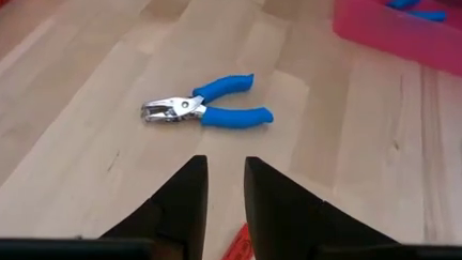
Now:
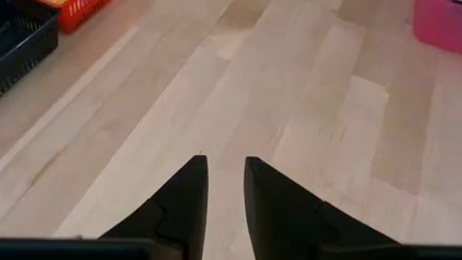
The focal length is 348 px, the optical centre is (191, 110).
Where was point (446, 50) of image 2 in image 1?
[362, 45]
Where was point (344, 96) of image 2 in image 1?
[267, 91]
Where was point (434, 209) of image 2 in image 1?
[348, 199]
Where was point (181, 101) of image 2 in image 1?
[98, 100]
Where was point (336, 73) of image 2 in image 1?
[259, 67]
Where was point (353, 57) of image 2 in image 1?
[276, 51]
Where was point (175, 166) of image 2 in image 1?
[90, 171]
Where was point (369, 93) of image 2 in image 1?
[290, 88]
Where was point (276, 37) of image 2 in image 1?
[201, 31]
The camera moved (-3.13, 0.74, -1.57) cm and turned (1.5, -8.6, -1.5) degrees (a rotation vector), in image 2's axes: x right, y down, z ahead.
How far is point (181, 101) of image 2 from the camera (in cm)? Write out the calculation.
Match in image 1: (98, 100)
Lens distortion: small
Corrected for the turn = (98, 100) rotated by (-1.5, 8.6, 1.5) degrees = (152, 108)
Shift in x = 152 - 181 = -29 px
Pixels from centre = 152 - 191 = -39 px
Depth = (focal length · move right - pixels from centre · move ahead) / shift = (348 · (-3.13) - (-39) · (-1.57)) / (-29) = (-1089.24 - 61.23) / (-29) = -1150.47 / (-29) = 39.7 cm
